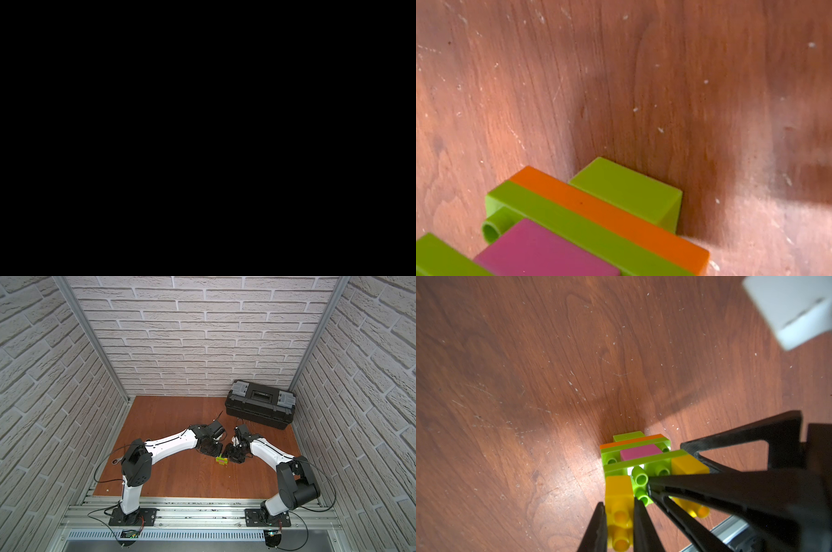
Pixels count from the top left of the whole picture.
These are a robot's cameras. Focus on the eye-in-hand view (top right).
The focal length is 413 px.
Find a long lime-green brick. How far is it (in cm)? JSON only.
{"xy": [589, 236], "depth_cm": 10.7}
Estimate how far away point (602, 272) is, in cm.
9.9
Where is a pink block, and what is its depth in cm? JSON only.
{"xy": [551, 273], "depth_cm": 9.7}
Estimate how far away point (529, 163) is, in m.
0.159
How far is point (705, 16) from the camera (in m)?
0.106
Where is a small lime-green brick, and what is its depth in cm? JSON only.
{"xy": [628, 189], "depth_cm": 12.8}
